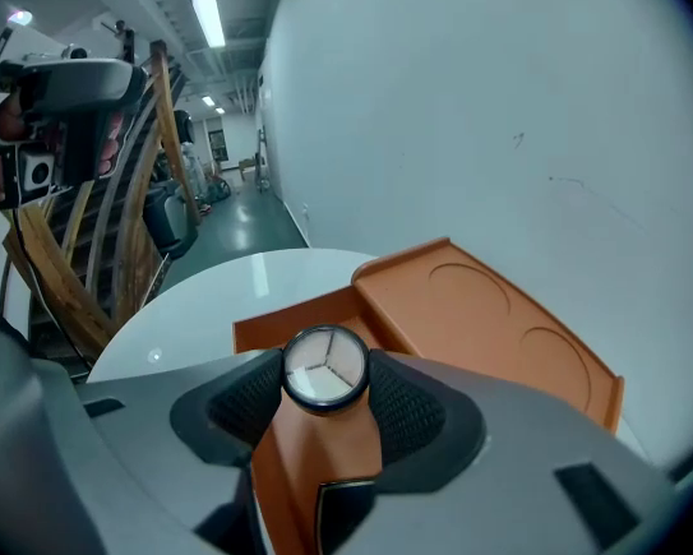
Depth comparison between the small round compact at 324,366 and the surface at 314,286: which is farther? -> surface at 314,286
How far apart are the surface at 286,382 and the surface at 229,89 in real space, point to point (inches)? -> 184
For this image, determine the depth of the surface at 229,89. Report lengths in inches. -> 88
